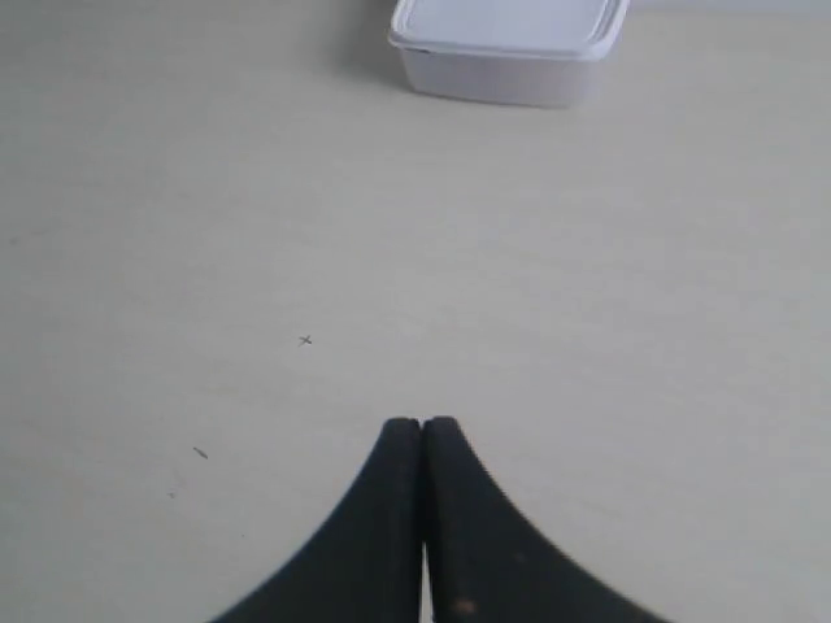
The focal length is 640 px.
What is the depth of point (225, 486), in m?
0.44
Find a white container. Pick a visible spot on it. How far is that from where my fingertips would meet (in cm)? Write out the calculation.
Where the fingertips would meet: pixel (422, 465), depth ~ 12.0 cm
White container: pixel (510, 43), depth ~ 50.9 cm
Forward = object depth - fingertip depth = 50.9 - 12.0 = 38.9 cm
Right of the fingertips ~ 7.5 cm
Down from the fingertips ~ -22.6 cm
Total distance = sqrt(forward**2 + right**2 + down**2) = sqrt(38.9**2 + 7.5**2 + (-22.6)**2) = 45.6 cm
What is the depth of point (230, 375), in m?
0.48
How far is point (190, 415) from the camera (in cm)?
47.0
